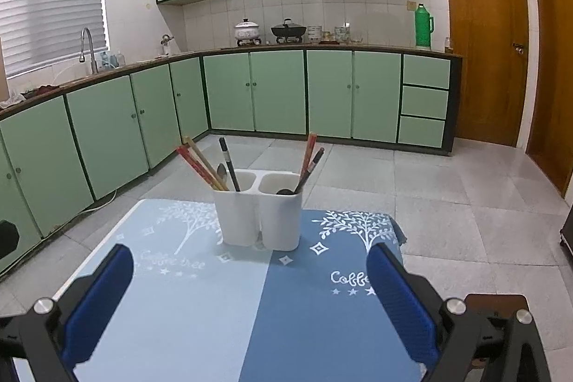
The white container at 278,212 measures 7.1 centimeters across.
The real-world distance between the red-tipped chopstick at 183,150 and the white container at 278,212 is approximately 17.9 centimeters.
